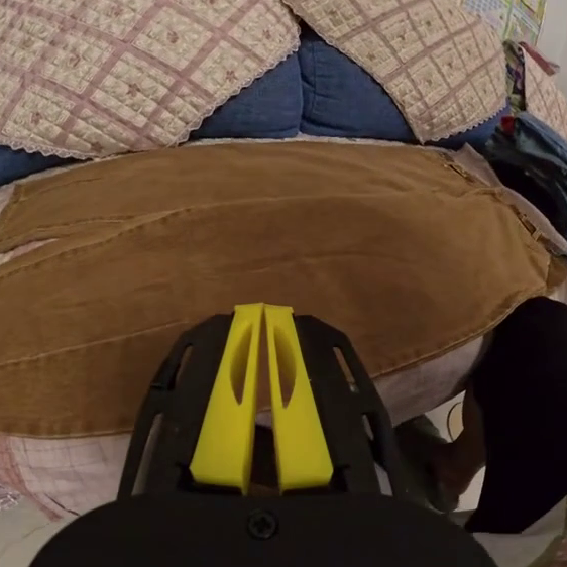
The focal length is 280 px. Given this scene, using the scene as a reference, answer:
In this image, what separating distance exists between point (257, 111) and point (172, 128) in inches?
12.87

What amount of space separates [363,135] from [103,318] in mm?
1273

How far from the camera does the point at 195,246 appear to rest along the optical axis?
551 millimetres

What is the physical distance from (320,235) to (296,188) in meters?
0.21

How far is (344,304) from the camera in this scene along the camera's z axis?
51.2 cm

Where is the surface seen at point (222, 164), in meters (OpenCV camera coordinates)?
(-0.182, -0.367, 0.823)

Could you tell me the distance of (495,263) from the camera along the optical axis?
651mm

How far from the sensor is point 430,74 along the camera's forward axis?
106.4 centimetres

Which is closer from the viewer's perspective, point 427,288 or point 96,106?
point 427,288

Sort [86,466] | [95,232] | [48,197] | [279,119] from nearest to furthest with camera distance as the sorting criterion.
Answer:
[86,466] < [95,232] < [48,197] < [279,119]

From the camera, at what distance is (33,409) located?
30.7 centimetres

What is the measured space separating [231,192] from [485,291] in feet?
2.20

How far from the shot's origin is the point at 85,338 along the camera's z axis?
0.40 m

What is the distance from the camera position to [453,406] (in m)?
1.32

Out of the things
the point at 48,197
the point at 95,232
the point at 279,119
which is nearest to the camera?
the point at 95,232

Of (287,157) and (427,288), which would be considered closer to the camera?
(427,288)

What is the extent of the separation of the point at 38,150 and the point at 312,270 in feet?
3.30

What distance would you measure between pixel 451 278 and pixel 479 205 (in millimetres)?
483

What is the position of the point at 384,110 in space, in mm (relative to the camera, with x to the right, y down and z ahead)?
(464, -785, 1120)

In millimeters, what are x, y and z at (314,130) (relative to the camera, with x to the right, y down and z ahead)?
(143, -683, 1174)

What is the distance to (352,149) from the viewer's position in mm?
1064

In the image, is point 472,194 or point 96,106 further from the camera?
point 472,194

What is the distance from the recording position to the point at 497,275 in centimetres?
61.9
